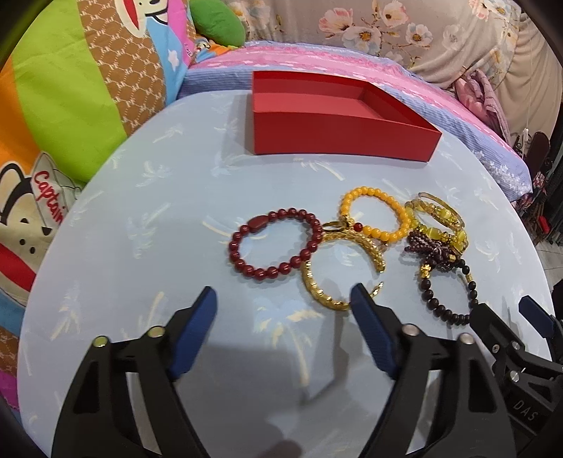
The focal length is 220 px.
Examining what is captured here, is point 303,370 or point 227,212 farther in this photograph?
point 227,212

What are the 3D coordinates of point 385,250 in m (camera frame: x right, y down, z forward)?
(0.079, 0.016, 0.151)

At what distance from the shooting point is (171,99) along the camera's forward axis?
0.354 meters

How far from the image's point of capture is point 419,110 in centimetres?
39.7

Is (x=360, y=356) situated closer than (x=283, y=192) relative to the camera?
Yes

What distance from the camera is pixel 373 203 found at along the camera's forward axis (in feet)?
0.597

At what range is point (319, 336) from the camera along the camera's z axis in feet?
0.369

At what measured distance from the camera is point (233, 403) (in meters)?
0.085

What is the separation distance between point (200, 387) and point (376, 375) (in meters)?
0.100

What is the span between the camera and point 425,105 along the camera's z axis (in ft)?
1.287

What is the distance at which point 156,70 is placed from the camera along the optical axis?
26.8 centimetres

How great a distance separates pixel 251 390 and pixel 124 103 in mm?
386

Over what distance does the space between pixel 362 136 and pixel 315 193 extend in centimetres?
9.2

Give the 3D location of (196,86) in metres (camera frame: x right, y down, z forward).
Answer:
(-0.205, -0.341, 0.410)

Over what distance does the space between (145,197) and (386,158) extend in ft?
0.875

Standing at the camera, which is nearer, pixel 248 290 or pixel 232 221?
pixel 248 290

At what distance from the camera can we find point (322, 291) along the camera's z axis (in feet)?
0.423
